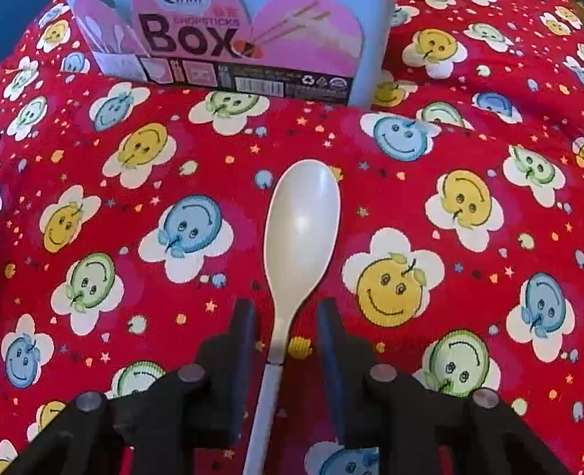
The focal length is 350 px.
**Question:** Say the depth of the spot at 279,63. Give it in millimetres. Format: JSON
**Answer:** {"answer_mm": 150}

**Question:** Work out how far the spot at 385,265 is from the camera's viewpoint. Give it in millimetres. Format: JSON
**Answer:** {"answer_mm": 131}

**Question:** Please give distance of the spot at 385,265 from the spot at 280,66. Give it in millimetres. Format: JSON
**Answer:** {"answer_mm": 105}

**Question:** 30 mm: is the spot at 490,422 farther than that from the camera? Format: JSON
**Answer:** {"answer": true}

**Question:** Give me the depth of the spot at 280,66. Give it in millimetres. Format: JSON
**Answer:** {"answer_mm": 152}

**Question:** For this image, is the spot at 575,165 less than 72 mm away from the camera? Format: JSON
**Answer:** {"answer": false}

